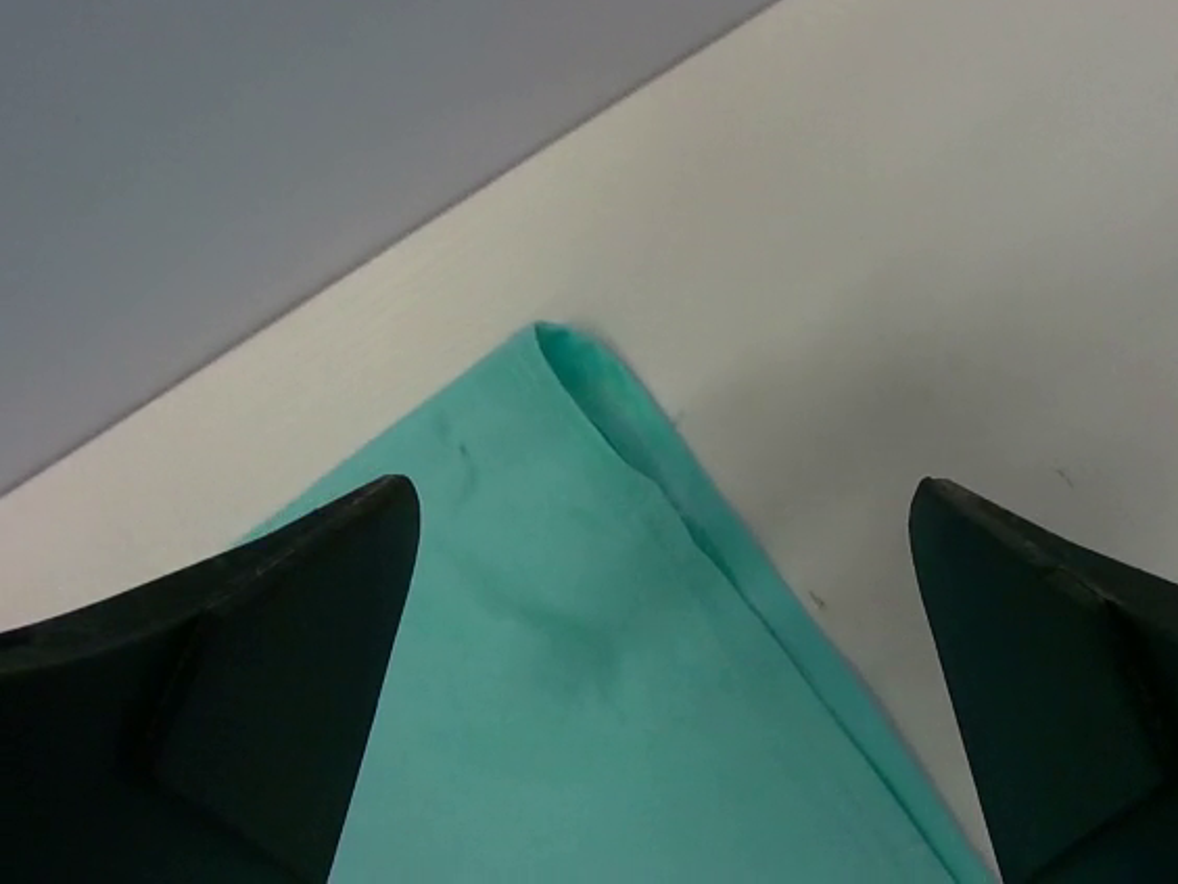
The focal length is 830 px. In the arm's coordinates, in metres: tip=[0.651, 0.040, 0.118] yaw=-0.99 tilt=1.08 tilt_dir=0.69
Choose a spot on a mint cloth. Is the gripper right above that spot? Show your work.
Mint cloth: at (619, 705)
Spot straight below the gripper: (718, 510)
Offset right in the image ≈ -0.029 m
Offset up in the image ≈ -0.057 m
Image right, in the arm's axes = (cos(yaw), sin(yaw)) = (cos(-0.99), sin(-0.99)) = (0.549, -0.836)
Image up, in the arm's axes = (-sin(yaw), cos(yaw)) = (0.836, 0.549)
Move = offset right × image right + offset up × image up = -0.029 × (0.549, -0.836) + (-0.057) × (0.836, 0.549) = (-0.064, -0.007) m
New position = tip + move = (0.651, 0.040) + (-0.064, -0.007) = (0.587, 0.033) m
Length of the move = √((-0.064)² + (-0.007)²) = 0.064 m
Lined up (within 0.02 m)? 0.064 ≥ 0.02, so no
